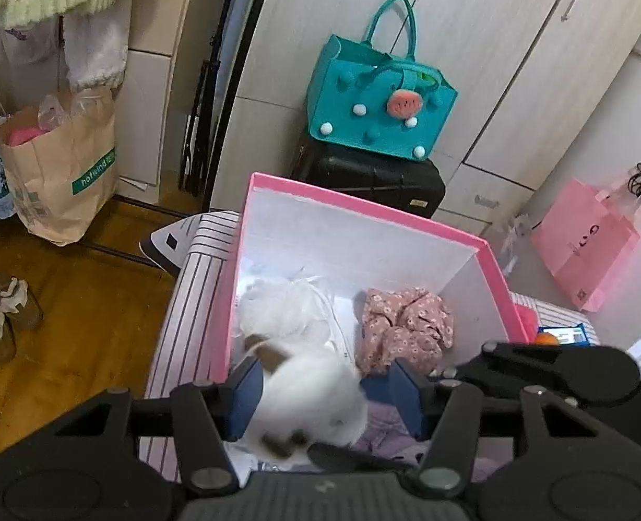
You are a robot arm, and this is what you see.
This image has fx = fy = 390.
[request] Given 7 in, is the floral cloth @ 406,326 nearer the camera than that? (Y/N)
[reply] N
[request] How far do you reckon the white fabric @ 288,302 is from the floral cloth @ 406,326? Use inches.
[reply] About 3.9 in, straight-line.
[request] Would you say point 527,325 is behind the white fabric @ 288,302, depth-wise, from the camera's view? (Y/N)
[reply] Y
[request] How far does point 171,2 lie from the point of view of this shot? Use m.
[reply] Looks like 0.791 m.
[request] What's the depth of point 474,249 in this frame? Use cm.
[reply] That's 32.2 cm.
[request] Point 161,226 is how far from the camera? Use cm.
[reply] Estimated at 121.2 cm.
